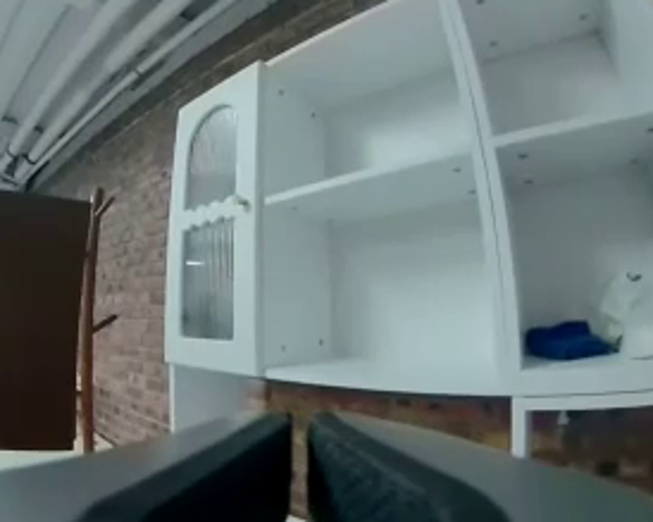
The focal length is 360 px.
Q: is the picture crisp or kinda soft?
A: kinda soft and a bit blurry
Q: How far off is the point at pixel (1, 313) from whoever took this picture?
A: The point at pixel (1, 313) sits about 9.1 inches away.
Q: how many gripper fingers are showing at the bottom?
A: two
Q: distance from camera to the spot at pixel (423, 337)?
A: The spot at pixel (423, 337) sits about 28.4 inches away.
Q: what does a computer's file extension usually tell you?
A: what type of file it is
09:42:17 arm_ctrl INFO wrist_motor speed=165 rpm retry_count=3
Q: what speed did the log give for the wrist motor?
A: 165 rpm
Q: Quick one: depth of the spot at pixel (139, 418)?
A: 54.0 inches or so.
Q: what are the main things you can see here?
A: white cabinet, brick wall, wooden coat stand, blue cloth-like item, white bag, ceiling pipes, gripper
Q: Range to the spot at pixel (132, 435)?
A: Looks like 55.1 inches.
